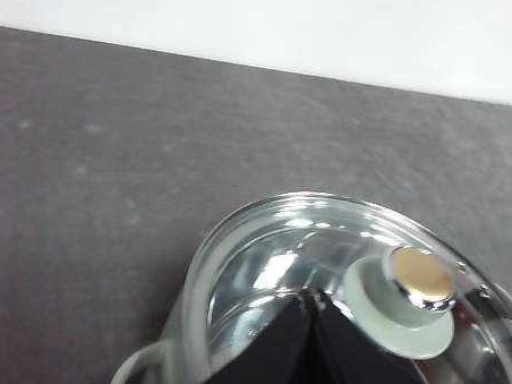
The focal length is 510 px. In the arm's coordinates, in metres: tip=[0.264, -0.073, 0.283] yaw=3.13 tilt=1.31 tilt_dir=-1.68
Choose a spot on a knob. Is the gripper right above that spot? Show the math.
Knob: at (416, 292)
Going straight down, the gripper lands: below the image
Gap right in the image ≈ 0.084 m
Gap up in the image ≈ 0.107 m
Image right, in the arm's axes = (cos(yaw), sin(yaw)) = (cos(3.13), sin(3.13)) = (-1.000, 0.012)
Image up, in the arm's axes = (-sin(yaw), cos(yaw)) = (-0.012, -1.000)
Move = gap right × image right + gap up × image up = 0.084 × (-1.000, 0.012) + 0.107 × (-0.012, -1.000) = (-0.085, -0.106) m
New position = tip + move = (0.264, -0.073) + (-0.085, -0.106) = (0.179, -0.179) m
Distance to move = √((-0.085)² + (-0.106)²) = 0.136 m
Lined up (within 0.02 m)? 0.136 ≥ 0.02, so no
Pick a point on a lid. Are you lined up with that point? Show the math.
Lid: at (269, 271)
Going straight down, the gripper lands: below the image
Gap right in the image ≈ 0.024 m
Gap up in the image ≈ 0.185 m
Image right, in the arm's axes = (cos(yaw), sin(yaw)) = (cos(3.13), sin(3.13)) = (-1.000, 0.012)
Image up, in the arm's axes = (-sin(yaw), cos(yaw)) = (-0.012, -1.000)
Move = gap right × image right + gap up × image up = 0.024 × (-1.000, 0.012) + 0.185 × (-0.012, -1.000) = (-0.026, -0.185) m
New position = tip + move = (0.264, -0.073) + (-0.026, -0.185) = (0.238, -0.258) m
Distance to move = √((-0.026)² + (-0.185)²) = 0.187 m
Lined up (within 0.02 m)? 0.187 ≥ 0.02, so no
